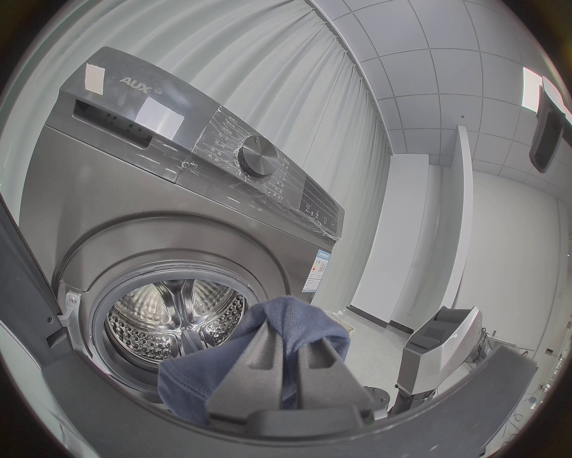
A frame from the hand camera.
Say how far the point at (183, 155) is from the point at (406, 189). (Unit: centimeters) 305.6 cm
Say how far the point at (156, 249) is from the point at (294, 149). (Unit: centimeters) 94.9 cm
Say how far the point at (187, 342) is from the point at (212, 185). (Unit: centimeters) 55.2 cm
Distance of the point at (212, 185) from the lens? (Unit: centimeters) 17.9 cm
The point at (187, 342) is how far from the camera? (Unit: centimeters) 39.6 cm
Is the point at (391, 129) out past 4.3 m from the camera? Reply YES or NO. NO
